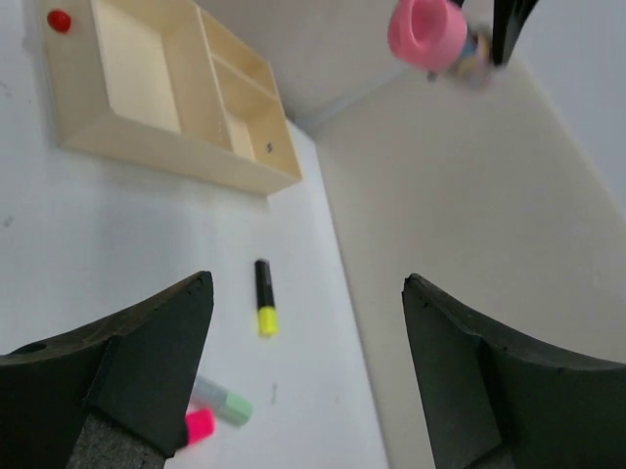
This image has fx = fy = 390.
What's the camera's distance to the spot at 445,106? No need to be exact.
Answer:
The spot at 445,106 sits 79 cm from the camera.
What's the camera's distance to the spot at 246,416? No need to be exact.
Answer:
The spot at 246,416 sits 41 cm from the camera.
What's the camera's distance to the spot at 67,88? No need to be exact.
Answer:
The spot at 67,88 sits 34 cm from the camera.
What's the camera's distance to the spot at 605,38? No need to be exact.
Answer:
The spot at 605,38 sits 68 cm from the camera.
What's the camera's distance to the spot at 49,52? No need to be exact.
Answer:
The spot at 49,52 sits 36 cm from the camera.
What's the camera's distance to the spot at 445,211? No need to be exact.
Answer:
The spot at 445,211 sits 74 cm from the camera.
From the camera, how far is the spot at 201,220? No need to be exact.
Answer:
From where the picture was taken, the spot at 201,220 is about 48 cm away.
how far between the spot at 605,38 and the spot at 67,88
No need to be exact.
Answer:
The distance of the spot at 605,38 from the spot at 67,88 is about 84 cm.
